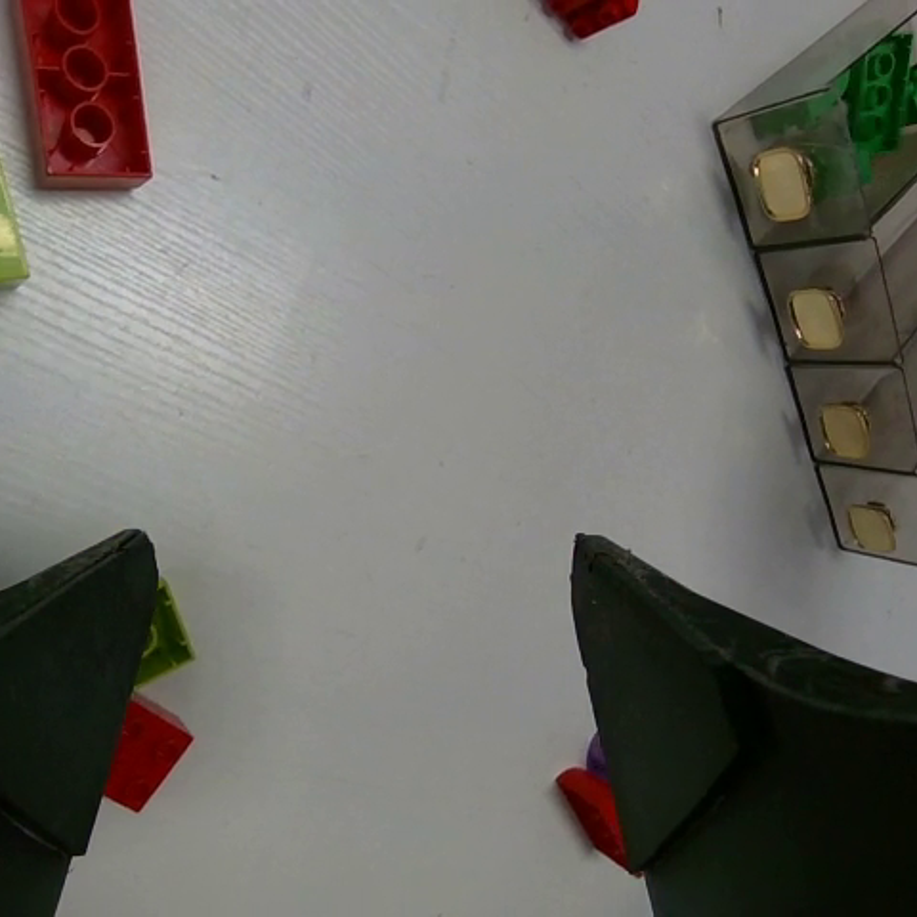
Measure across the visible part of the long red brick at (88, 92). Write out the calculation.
Actual span ≈ 3.5 cm
Endpoints: (25, 101), (142, 85)
Apparent span = √((142 − 25)² + (101 − 85)²) = 118 px
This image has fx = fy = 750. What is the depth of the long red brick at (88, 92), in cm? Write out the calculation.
Depth = focal length × actual span / apparent span = 750 × 3.5 / 118 = 22.2 cm
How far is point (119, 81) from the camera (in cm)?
23.0
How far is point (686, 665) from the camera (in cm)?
9.0
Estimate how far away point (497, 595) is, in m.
0.365
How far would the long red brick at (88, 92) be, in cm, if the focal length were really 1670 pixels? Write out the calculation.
Depth = focal length × actual span / apparent span = 1670 × 3.5 / 118 = 49.5 cm
